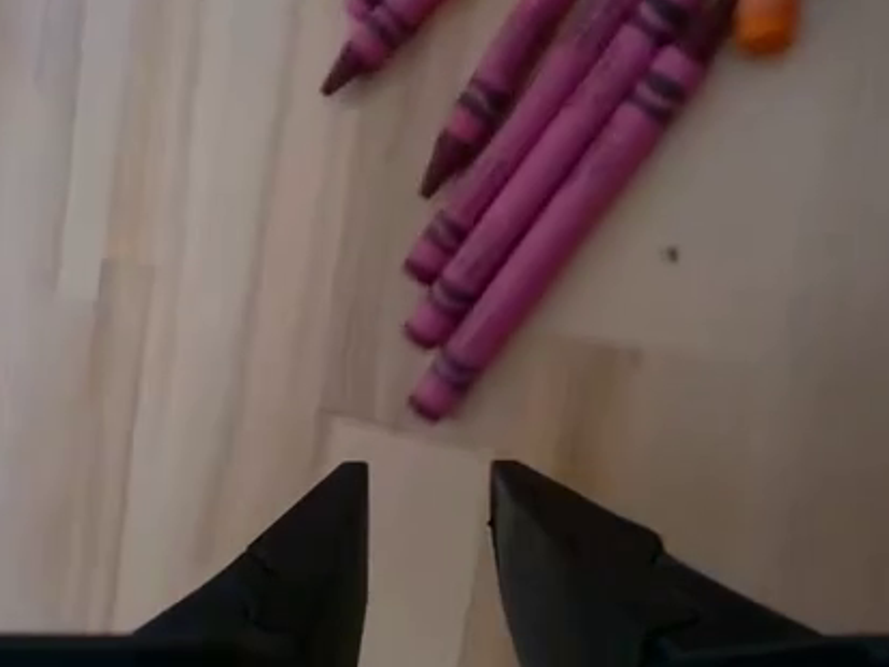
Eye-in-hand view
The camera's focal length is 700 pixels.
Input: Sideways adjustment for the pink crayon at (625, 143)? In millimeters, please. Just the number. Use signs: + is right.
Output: 33
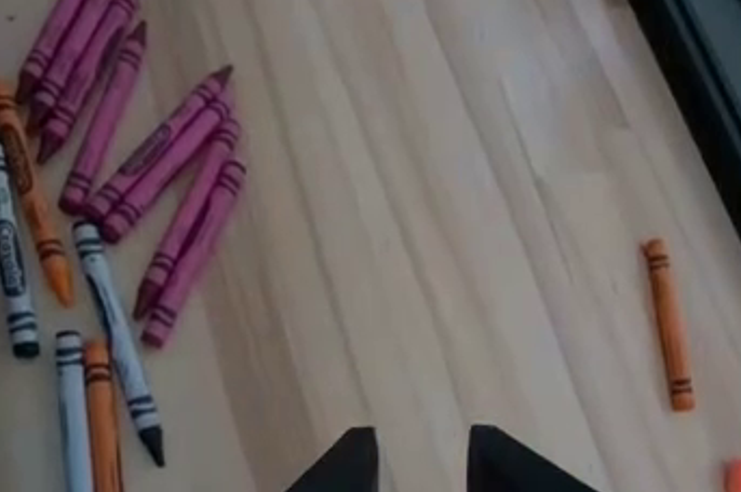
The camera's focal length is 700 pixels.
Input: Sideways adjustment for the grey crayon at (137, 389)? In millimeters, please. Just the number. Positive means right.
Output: -85
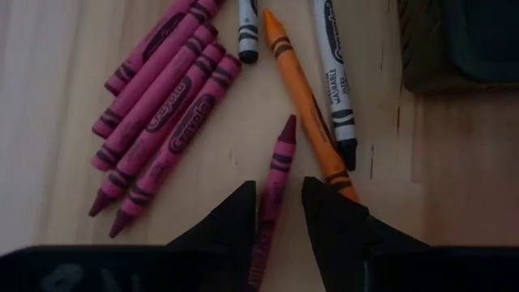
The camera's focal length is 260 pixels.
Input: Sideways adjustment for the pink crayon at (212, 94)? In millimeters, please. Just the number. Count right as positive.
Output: -31
